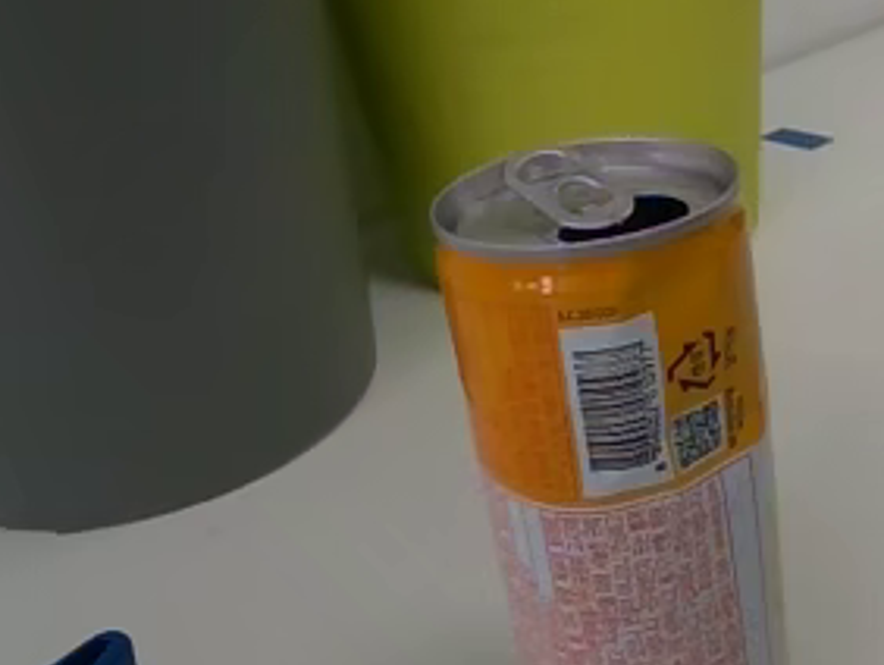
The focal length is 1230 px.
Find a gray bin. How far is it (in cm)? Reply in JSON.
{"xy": [92, 98], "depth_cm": 32.8}
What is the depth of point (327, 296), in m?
0.409
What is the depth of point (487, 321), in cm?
19.2
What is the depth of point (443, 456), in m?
0.393
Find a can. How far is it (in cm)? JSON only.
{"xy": [637, 503], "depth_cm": 20.0}
